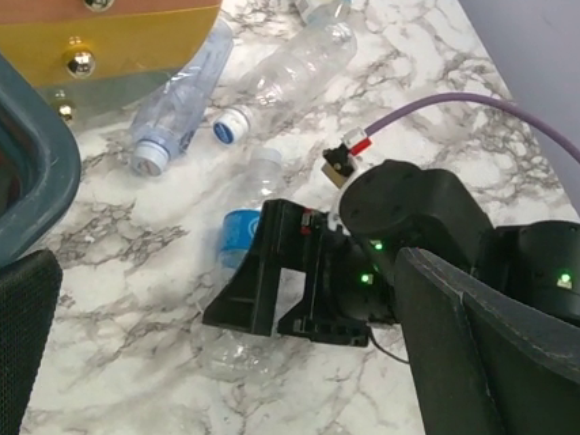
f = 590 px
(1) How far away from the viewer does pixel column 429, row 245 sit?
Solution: The depth is 34.3 centimetres.
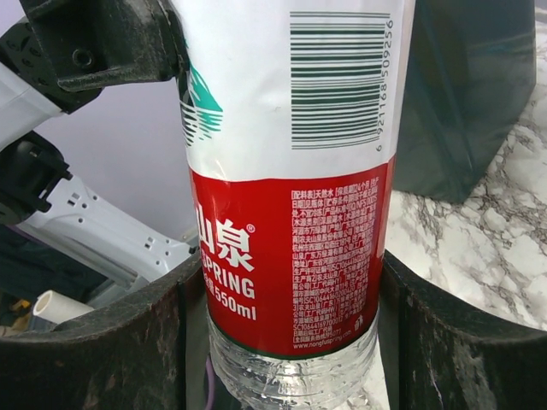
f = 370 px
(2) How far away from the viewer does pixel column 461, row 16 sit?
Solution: The depth is 35.5 centimetres.
